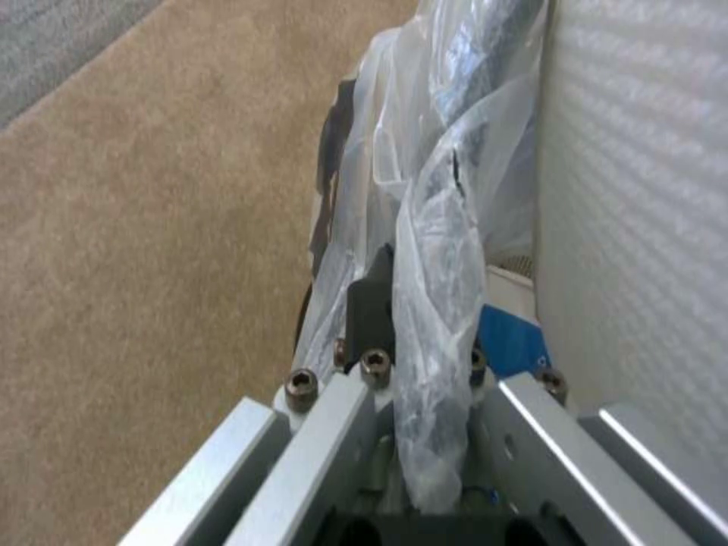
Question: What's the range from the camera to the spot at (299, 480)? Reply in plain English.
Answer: Approximately 0.066 metres.

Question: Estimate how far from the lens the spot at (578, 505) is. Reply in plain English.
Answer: I'd estimate 0.065 metres.

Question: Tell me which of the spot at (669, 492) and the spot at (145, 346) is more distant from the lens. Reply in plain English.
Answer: The spot at (145, 346) is further away.

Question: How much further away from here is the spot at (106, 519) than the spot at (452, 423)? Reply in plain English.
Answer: Approximately 0.205 metres.

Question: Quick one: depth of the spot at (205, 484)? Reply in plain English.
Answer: It's roughly 0.066 metres from the lens.

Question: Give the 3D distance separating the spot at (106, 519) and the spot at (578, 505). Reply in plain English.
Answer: Around 0.361 metres, point to point.

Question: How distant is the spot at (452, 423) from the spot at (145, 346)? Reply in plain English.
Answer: 0.358 metres or so.

